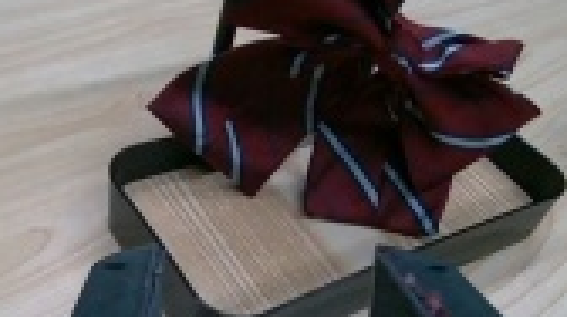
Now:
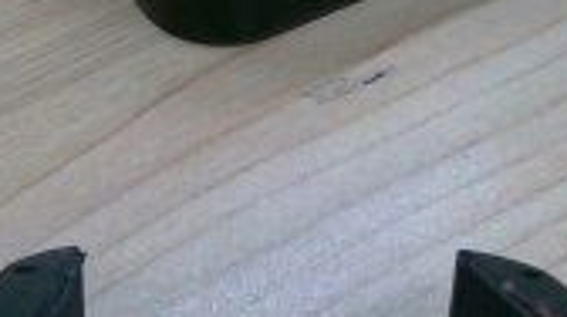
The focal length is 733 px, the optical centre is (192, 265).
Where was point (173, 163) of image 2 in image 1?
out of view
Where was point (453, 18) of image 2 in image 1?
out of view
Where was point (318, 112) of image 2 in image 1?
out of view
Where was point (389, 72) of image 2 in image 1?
out of view
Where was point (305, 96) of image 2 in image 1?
out of view
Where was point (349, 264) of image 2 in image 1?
out of view
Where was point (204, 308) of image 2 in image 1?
out of view
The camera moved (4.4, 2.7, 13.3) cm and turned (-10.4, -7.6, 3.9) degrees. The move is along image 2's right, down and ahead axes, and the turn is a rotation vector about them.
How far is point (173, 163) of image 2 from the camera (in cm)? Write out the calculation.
Match in image 1: out of view, so can't triangulate
Depth ≈ 12.9 cm
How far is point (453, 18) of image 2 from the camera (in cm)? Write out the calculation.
Match in image 1: out of view, so can't triangulate
Depth ≈ 14.8 cm
